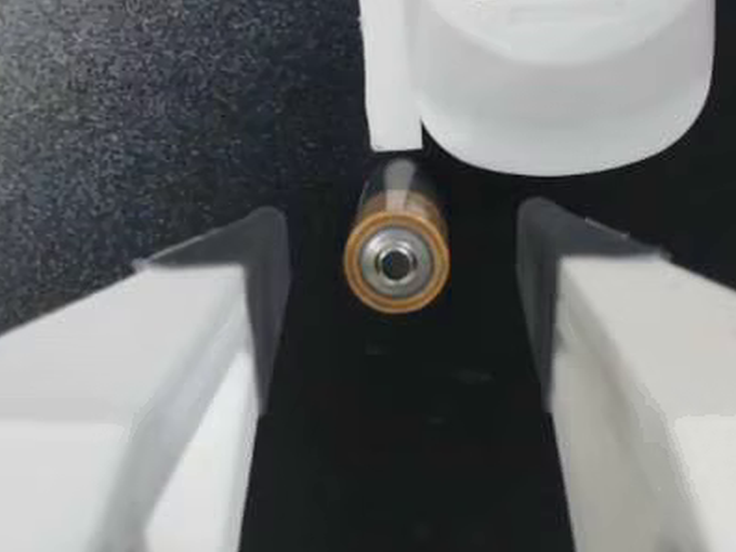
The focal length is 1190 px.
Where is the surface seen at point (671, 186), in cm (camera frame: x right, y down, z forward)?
(5.1, -1.5, 19.7)

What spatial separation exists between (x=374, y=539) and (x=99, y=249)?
0.233ft

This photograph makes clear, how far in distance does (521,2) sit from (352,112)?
0.04 meters

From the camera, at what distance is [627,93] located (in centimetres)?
17.6

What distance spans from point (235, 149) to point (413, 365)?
0.05 m

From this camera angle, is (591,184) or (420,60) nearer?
(420,60)

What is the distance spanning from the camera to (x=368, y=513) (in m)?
0.21

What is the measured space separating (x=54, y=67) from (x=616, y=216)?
9.7 cm

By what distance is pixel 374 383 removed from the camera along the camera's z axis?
20.7 cm

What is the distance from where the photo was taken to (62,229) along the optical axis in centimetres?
20.3

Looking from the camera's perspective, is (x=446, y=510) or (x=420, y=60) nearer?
(x=420, y=60)

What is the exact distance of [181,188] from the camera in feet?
0.66

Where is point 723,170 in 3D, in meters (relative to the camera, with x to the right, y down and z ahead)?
(0.059, -0.018, 0.195)

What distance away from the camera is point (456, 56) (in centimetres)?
17.2

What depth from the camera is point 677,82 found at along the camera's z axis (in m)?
0.18

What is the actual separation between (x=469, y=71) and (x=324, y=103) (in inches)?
1.26

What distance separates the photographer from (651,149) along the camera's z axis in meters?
0.18

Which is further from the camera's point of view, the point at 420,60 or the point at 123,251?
the point at 123,251

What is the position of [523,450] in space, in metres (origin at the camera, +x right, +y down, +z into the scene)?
(0.027, 0.031, 0.208)

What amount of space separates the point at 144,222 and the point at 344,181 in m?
0.04

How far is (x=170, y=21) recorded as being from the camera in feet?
0.64
